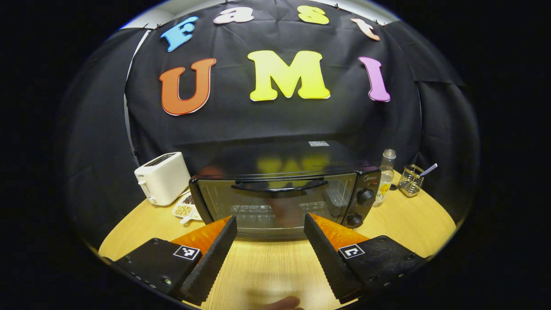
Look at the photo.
Of the small bottle seen at column 386, row 174 and the food seen at column 183, row 210, the lower depth value goes to the small bottle.
The camera sees the black electric oven seen at column 282, row 195 at a depth of 180 mm.
The white toaster seen at column 162, row 178 lies at a distance from the black electric oven seen at column 282, row 195 of about 402 mm.
Between the white toaster seen at column 162, row 178 and the point at column 365, row 79, the nearer to the camera turns out to be the white toaster seen at column 162, row 178.
